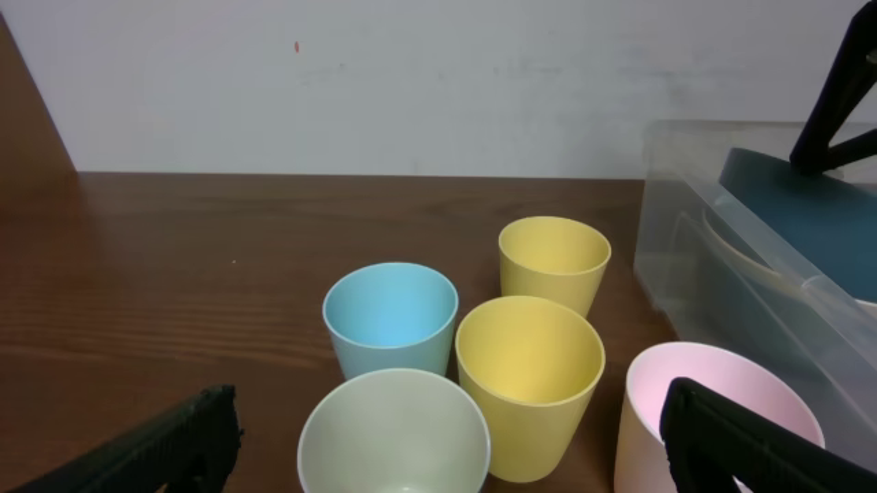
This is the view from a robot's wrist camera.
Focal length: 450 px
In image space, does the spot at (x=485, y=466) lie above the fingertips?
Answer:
Nope.
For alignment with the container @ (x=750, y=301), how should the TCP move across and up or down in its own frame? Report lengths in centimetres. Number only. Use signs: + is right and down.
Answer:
(17, 6)
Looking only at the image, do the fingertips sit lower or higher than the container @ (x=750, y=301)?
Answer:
Lower.
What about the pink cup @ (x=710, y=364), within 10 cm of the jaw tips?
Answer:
Nope.
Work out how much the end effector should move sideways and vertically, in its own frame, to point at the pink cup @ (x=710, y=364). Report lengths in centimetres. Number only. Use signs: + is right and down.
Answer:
(14, 8)
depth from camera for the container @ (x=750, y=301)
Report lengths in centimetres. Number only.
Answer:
24
